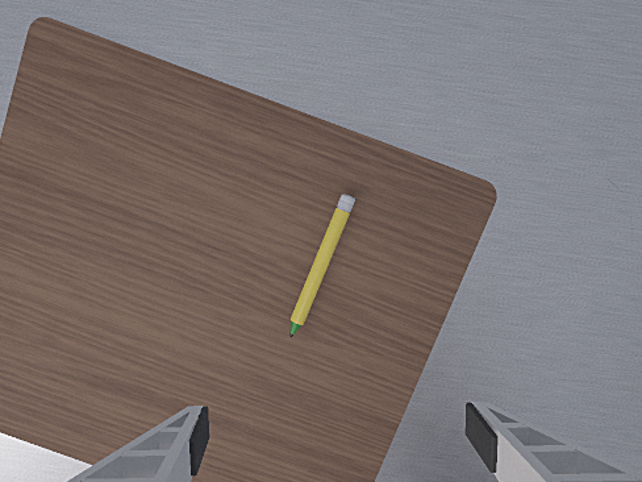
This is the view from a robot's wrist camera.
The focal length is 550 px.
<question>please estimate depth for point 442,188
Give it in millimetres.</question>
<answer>It's about 378 millimetres away.</answer>
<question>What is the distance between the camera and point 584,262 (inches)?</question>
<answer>Roughly 15.4 inches.</answer>
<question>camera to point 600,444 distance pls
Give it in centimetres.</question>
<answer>40.8 centimetres from the camera.</answer>
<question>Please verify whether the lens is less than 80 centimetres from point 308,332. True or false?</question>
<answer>True</answer>
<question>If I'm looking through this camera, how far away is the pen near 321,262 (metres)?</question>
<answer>Close to 0.372 metres.</answer>
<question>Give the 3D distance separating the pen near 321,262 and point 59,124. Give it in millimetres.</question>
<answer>Best guess: 200 millimetres.</answer>
